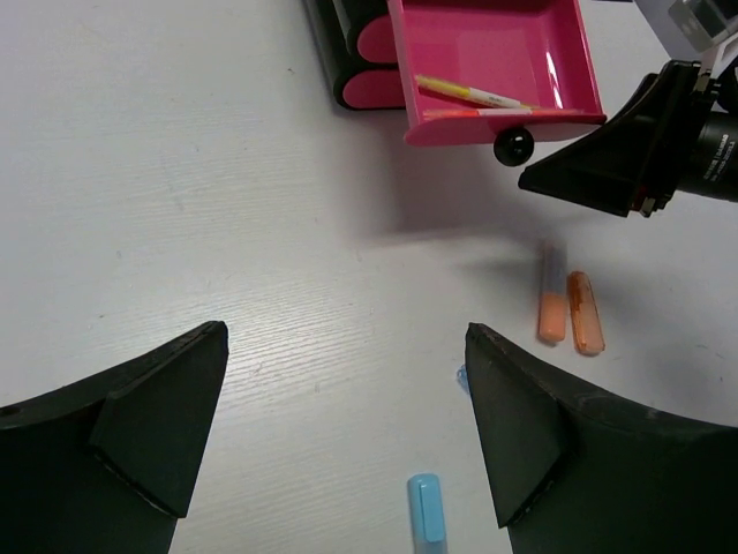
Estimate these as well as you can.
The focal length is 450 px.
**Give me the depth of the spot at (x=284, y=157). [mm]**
434 millimeters

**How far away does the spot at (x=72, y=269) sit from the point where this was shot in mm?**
347 millimeters

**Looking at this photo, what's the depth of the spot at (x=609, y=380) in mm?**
433 millimeters

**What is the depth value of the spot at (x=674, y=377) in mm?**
454 millimeters

